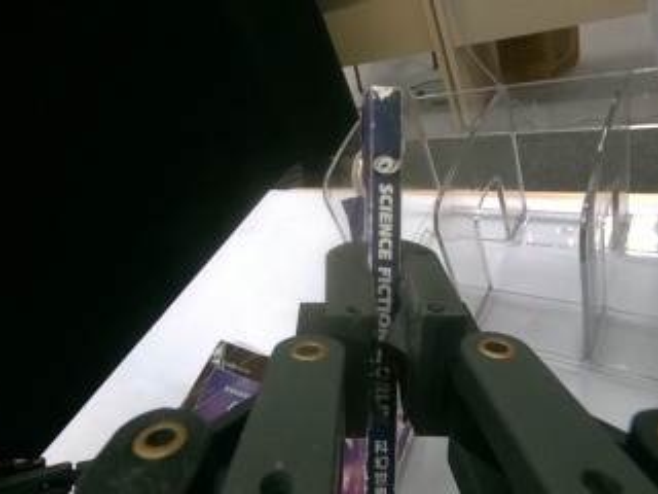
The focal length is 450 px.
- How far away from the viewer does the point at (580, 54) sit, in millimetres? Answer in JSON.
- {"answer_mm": 1772}
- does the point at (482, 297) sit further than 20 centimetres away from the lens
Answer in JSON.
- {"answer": true}
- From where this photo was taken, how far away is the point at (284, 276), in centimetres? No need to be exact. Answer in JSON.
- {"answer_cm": 48}
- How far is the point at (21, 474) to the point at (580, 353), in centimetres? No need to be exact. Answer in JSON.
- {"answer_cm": 39}
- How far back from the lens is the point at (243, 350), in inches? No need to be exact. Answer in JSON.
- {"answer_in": 16}
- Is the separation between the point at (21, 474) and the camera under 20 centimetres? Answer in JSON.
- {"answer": false}
